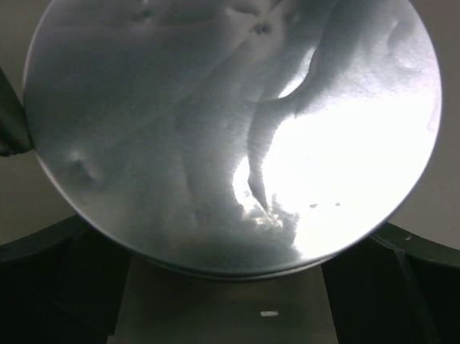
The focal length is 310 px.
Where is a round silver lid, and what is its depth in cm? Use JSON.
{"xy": [235, 118], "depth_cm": 5.9}
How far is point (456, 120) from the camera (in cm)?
16.9
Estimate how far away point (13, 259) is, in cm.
6.2
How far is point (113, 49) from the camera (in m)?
0.062
